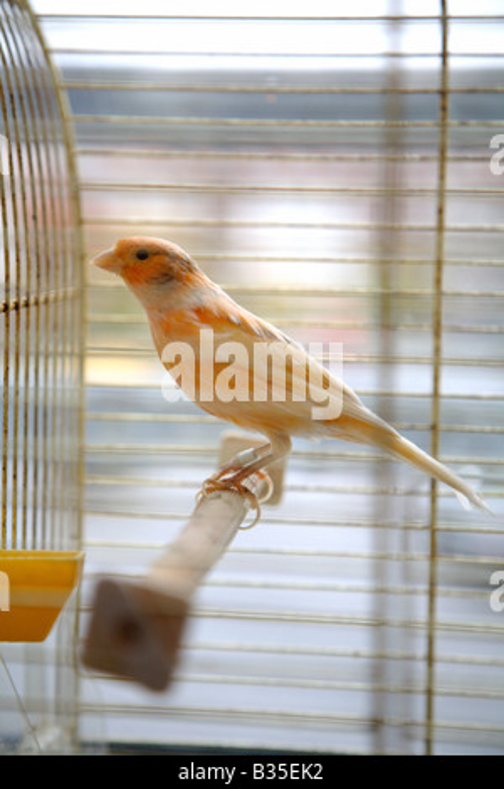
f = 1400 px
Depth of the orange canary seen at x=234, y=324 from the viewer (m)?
0.395
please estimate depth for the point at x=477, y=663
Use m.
0.446
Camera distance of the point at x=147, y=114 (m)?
0.436
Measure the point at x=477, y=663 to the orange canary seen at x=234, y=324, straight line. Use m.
0.140
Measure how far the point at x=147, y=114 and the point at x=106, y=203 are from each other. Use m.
0.030
